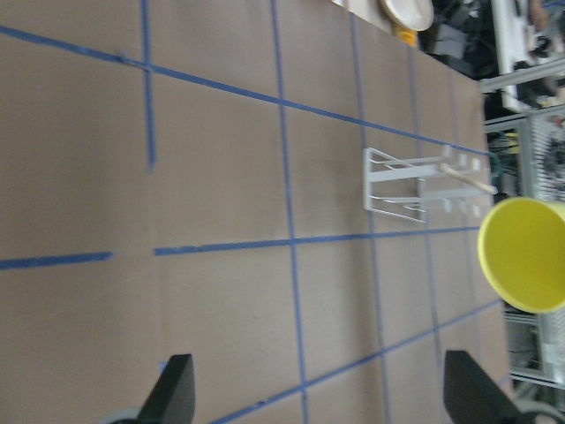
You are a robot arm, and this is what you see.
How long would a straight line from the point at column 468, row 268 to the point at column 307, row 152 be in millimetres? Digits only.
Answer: 719
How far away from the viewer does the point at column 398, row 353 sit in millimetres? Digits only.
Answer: 907
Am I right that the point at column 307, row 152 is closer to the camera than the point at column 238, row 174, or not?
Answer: No
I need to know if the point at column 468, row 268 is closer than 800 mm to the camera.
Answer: No
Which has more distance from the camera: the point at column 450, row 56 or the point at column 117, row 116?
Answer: point at column 450, row 56
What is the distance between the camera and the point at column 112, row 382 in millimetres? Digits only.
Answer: 480
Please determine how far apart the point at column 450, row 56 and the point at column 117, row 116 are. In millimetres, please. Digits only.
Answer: 1079
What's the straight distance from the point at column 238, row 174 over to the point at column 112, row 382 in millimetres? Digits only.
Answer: 327
